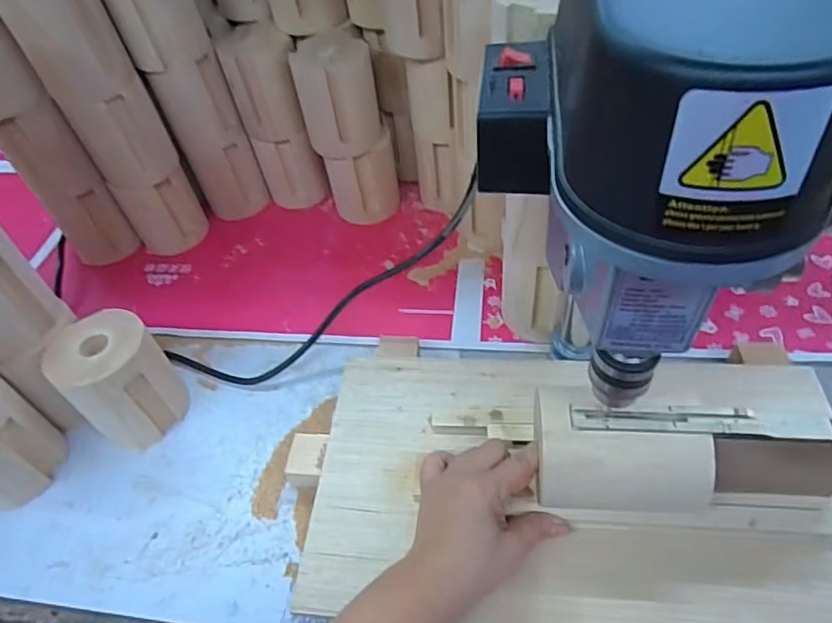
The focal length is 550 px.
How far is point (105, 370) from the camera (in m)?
0.439
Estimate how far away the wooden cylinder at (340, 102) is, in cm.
57.9
